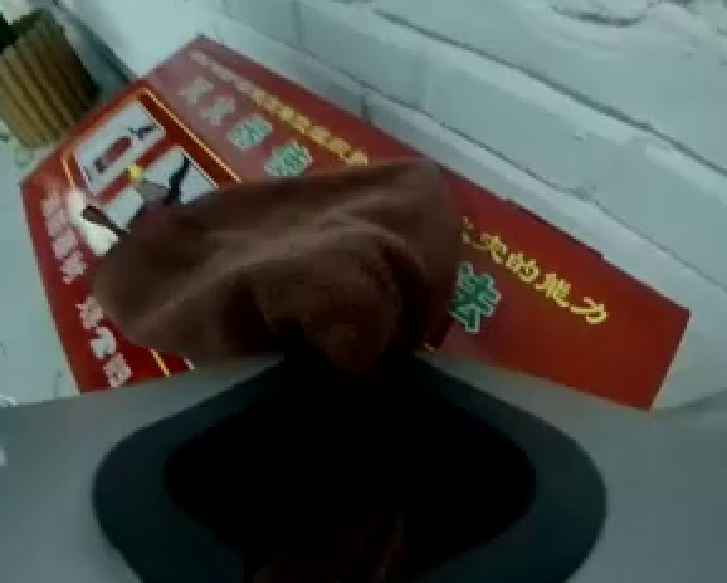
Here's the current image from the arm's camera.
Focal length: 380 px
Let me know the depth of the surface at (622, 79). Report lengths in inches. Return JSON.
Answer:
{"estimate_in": 4.6}
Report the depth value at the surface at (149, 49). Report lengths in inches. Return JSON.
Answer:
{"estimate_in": 23.8}
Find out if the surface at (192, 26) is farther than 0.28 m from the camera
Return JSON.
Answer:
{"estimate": true}
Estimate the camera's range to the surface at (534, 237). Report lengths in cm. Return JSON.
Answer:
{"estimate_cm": 13.8}
